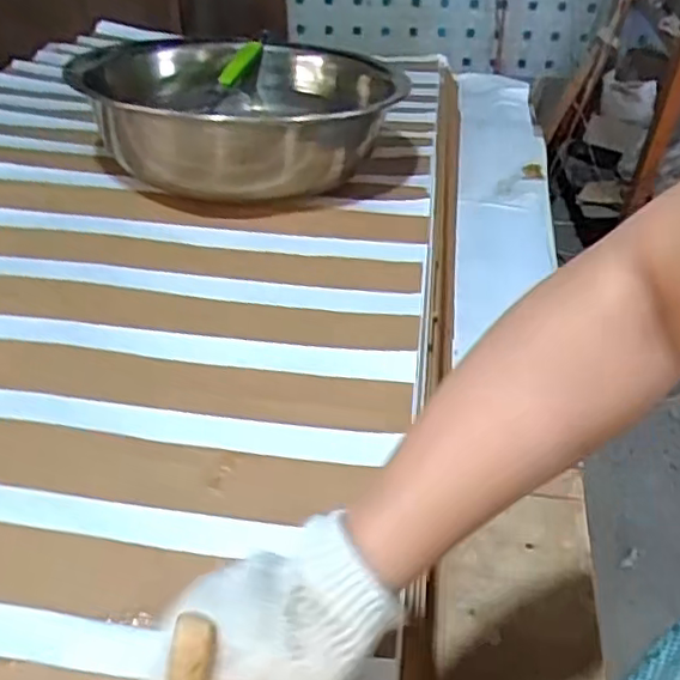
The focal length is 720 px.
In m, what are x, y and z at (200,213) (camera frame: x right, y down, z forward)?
(-0.153, -0.139, 0.792)

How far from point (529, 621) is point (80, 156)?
71.9cm

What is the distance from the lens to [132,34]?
154.9cm

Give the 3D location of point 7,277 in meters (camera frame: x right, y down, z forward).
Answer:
(-0.324, -0.061, 0.704)

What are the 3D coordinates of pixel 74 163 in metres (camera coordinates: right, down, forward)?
(-0.319, -0.213, 0.868)

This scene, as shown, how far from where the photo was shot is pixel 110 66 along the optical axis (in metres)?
0.848

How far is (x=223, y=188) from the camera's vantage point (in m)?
0.772

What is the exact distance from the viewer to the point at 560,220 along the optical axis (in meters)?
2.080

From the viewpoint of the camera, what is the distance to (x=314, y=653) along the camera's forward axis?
0.308 m

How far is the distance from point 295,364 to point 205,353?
8.1 cm

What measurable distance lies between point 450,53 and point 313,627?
78.89 inches

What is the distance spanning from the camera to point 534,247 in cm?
113.3

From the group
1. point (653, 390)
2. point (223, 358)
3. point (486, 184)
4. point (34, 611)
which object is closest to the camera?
point (653, 390)

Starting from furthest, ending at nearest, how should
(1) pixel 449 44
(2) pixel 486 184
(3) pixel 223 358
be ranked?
1. (1) pixel 449 44
2. (2) pixel 486 184
3. (3) pixel 223 358

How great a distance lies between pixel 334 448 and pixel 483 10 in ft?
5.865

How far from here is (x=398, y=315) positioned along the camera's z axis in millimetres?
674

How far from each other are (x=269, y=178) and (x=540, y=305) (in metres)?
0.480

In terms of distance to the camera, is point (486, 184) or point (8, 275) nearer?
point (8, 275)

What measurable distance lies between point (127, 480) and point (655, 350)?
384mm

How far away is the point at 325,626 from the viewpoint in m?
0.309

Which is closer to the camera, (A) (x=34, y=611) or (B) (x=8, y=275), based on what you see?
(A) (x=34, y=611)

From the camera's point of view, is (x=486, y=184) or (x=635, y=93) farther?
(x=635, y=93)

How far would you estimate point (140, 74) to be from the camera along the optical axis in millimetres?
891
